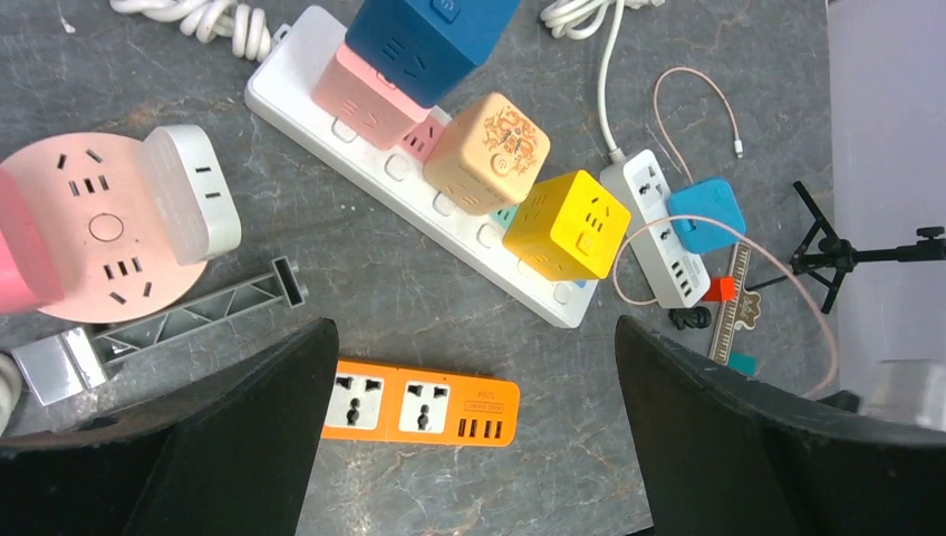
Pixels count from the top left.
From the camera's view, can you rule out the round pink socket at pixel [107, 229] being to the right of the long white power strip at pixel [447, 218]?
Yes
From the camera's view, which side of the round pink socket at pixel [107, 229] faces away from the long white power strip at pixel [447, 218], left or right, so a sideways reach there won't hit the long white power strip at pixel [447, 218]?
Left
